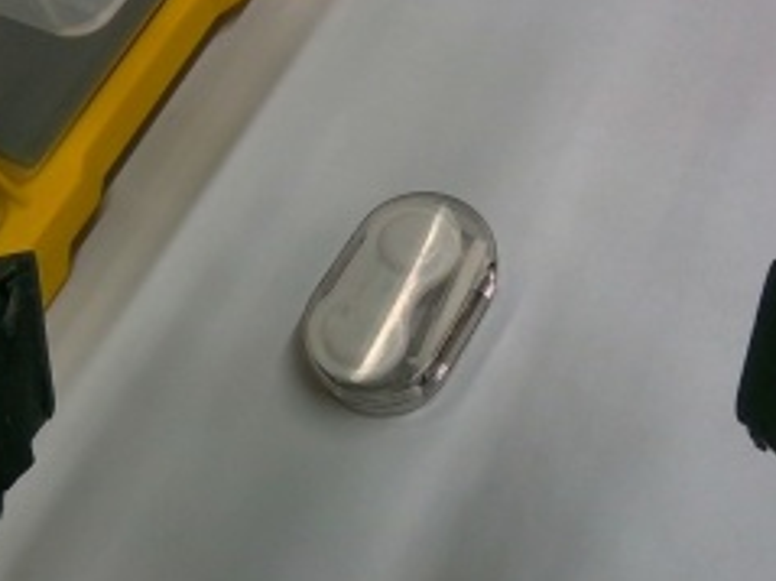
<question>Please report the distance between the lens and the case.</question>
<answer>7.3 inches</answer>
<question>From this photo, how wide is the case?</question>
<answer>1.6 inches</answer>
